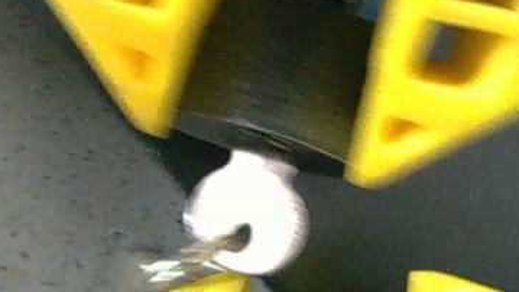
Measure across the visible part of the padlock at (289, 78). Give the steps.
Real size ≈ 2.6 cm
Endpoints: (197, 52), (359, 98)
Size in pixels = √((359 − 197)² + (98 − 52)²) = 168 px
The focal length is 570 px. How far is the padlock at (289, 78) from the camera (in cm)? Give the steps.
Distance from the camera = focal length × real size / size in pixels = 570 × 2.6 / 168 = 8.8 cm
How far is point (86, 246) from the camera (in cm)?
22.6
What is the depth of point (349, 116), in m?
0.087
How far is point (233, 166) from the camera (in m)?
0.091
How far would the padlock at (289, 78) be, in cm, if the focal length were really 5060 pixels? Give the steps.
Distance from the camera = focal length × real size / size in pixels = 5060 × 2.6 / 168 = 78.3 cm
